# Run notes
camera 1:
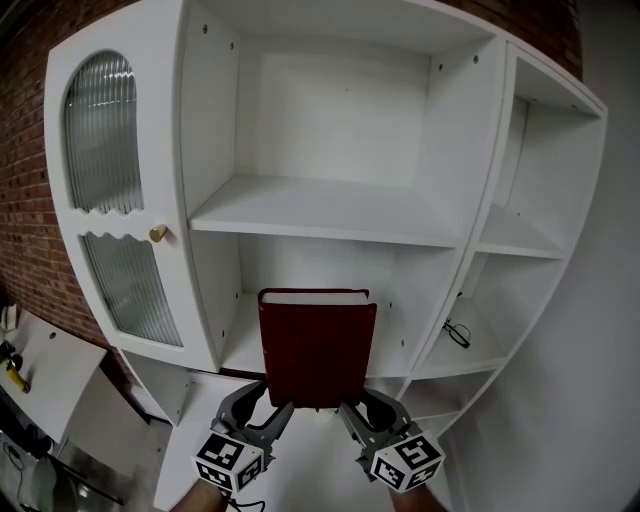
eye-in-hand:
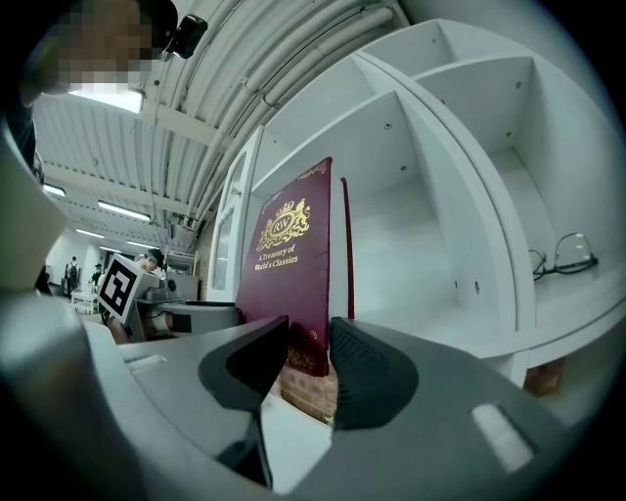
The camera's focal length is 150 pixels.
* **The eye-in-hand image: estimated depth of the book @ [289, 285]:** 0.118 meters.
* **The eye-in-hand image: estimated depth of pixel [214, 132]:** 1.142 meters.
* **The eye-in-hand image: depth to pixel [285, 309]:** 0.114 meters.
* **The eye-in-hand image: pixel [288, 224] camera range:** 0.138 meters.
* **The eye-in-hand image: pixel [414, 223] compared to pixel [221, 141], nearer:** Pixel [414, 223].
